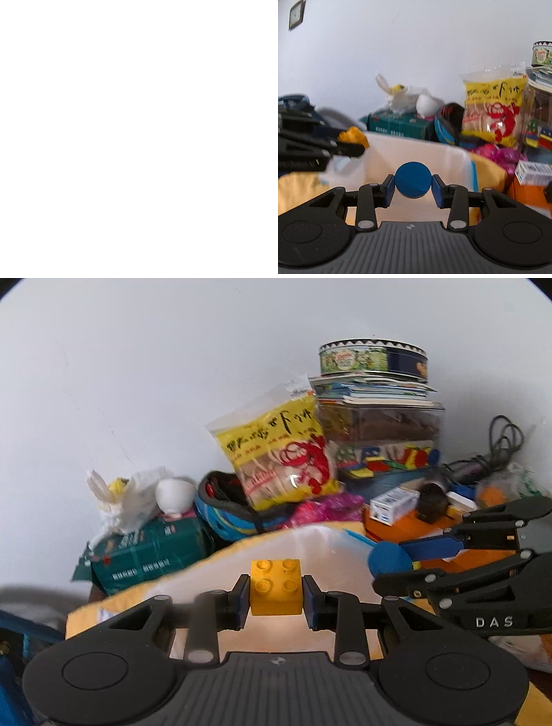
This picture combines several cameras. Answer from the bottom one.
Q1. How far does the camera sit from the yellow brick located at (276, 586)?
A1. ~13.7 centimeters

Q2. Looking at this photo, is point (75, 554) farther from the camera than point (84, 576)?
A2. yes

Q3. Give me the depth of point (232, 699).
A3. ~4.7 centimeters

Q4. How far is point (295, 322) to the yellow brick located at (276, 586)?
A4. ~68.1 centimeters

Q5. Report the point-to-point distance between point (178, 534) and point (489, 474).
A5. ~64.8 centimeters

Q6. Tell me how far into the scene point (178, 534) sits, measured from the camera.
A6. ~49.4 centimeters

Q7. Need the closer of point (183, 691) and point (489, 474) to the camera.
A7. point (183, 691)

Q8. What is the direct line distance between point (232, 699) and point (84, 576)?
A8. ~56.4 centimeters

